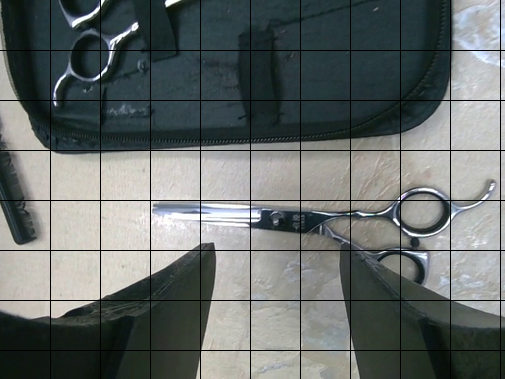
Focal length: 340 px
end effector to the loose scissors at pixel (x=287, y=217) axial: 1.1 inches
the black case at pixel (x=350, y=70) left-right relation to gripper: right
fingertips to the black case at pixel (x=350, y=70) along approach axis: 2.1 inches
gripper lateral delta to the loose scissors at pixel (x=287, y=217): right by 0.2 inches
